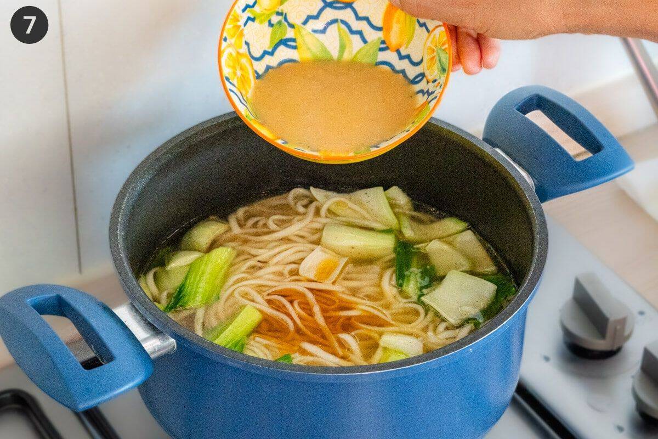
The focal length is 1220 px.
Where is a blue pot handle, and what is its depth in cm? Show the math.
Position in the image: (549, 150)
Opposite edges: (492, 109), (619, 175)
Size in pixels = √((619 − 492)² + (175 − 109)²) = 143 px
Physical size ≈ 8.2 cm
Depth = focal length × physical size / size in pixels = 1220 × 8.2 / 143 = 70.0 cm
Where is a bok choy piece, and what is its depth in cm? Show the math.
Position in the image: (363, 202)
Opposite edges: (310, 192), (397, 218)
Size in pixels = √((397 − 310)² + (218 − 192)²) = 91 px
Physical size ≈ 5.5 cm
Depth = focal length × physical size / size in pixels = 1220 × 5.5 / 91 = 73.7 cm
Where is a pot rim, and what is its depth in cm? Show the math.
Position in the image: (270, 365)
Opposite edges: (112, 250), (540, 273)
Size in pixels = √((540 − 112)² + (273 − 250)²) = 429 px
Physical size ≈ 21.0 cm
Depth = focal length × physical size / size in pixels = 1220 × 21.0 / 429 = 59.7 cm
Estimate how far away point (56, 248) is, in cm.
73.9
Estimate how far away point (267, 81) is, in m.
0.65
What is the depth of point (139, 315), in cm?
59.2
